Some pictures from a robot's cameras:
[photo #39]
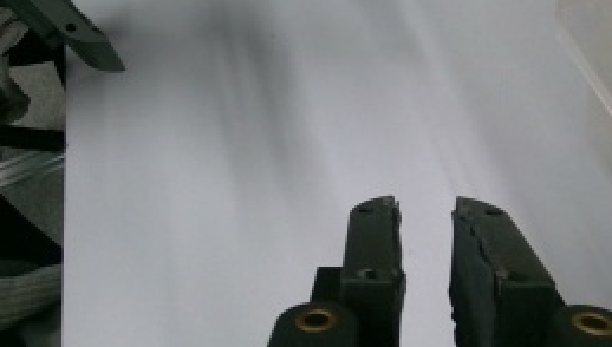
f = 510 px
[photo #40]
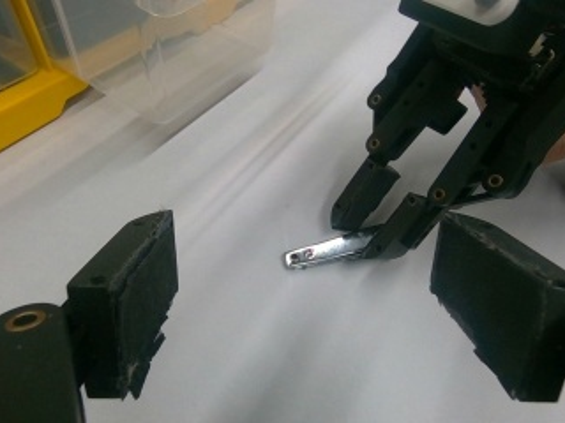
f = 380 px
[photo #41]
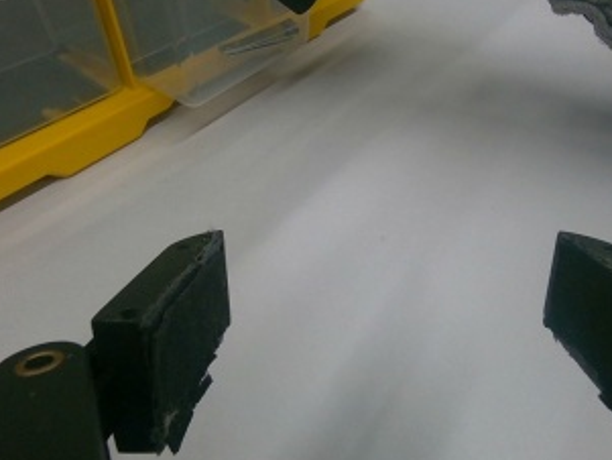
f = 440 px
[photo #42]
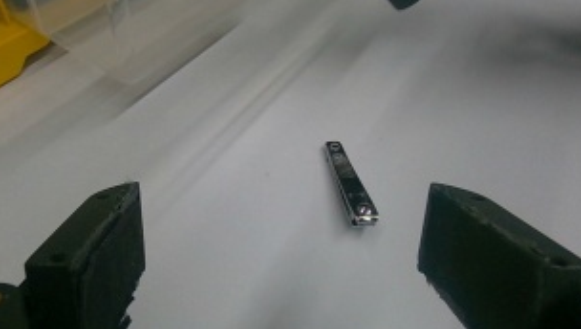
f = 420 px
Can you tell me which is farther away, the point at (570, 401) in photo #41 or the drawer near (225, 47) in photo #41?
drawer near (225, 47) in photo #41

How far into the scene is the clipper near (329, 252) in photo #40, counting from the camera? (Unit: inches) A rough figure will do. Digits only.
8

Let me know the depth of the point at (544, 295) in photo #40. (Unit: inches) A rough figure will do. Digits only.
3

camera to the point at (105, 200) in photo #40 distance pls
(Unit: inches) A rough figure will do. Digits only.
8

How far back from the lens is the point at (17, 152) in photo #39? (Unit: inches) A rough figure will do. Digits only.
47

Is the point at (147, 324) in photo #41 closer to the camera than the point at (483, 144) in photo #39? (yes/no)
Yes.

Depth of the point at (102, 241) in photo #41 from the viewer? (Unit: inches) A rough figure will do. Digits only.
9

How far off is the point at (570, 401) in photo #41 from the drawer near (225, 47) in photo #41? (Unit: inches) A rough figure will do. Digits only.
10

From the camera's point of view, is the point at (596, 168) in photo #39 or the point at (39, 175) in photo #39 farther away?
point at (39, 175) in photo #39

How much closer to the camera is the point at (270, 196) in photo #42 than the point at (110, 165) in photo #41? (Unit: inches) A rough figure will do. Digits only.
2

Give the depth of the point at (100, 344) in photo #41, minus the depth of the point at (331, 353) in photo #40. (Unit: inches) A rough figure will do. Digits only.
-4

